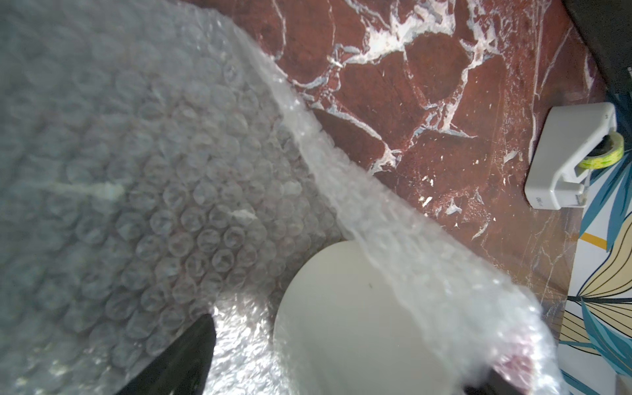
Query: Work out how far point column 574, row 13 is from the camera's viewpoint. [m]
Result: 0.269 m
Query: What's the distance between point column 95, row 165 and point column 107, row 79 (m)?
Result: 0.029 m
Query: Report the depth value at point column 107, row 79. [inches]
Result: 3.0 in
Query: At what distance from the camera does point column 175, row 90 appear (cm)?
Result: 8.7 cm
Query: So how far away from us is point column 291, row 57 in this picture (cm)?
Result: 10.9 cm
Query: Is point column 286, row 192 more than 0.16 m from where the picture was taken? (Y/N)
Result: N
